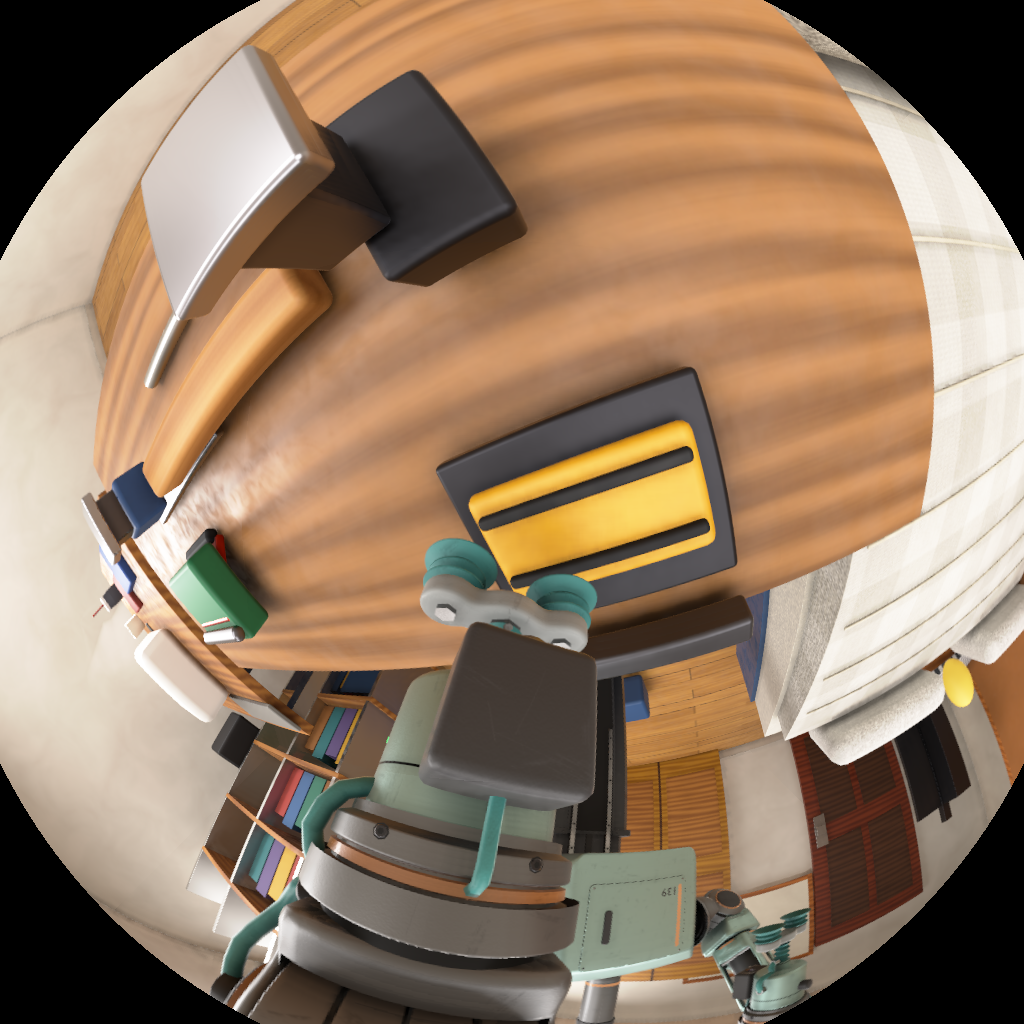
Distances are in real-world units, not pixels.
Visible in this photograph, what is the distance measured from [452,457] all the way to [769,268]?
229 mm

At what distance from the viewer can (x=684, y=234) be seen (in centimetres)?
12.6

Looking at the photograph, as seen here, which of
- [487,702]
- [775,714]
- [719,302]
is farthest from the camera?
[775,714]

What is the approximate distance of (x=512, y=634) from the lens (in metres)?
0.07

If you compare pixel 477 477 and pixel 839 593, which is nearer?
pixel 477 477

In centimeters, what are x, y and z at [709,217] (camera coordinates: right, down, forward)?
(10.8, -16.1, 11.6)

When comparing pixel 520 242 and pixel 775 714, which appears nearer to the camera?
pixel 520 242

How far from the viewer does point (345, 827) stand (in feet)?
0.15

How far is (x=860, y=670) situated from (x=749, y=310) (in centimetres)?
101.5

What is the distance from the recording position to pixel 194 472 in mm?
251

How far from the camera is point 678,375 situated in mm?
151

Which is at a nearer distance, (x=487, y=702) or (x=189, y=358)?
(x=487, y=702)

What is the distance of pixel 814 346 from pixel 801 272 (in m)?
0.05

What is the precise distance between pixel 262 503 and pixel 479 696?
321 mm

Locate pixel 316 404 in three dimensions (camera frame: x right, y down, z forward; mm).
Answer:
(-140, -77, 211)

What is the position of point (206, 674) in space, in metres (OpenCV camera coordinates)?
(-1.087, 0.578, 0.780)

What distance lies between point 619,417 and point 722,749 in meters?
3.52

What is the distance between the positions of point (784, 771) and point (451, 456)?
3.60 meters

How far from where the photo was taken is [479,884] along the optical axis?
3.4 centimetres

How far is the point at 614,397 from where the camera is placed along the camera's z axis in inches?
6.44

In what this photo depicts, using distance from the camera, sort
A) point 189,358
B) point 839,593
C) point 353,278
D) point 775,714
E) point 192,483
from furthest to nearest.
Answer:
point 775,714 → point 839,593 → point 192,483 → point 189,358 → point 353,278

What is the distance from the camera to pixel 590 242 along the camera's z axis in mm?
139

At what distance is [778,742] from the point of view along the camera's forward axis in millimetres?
1926
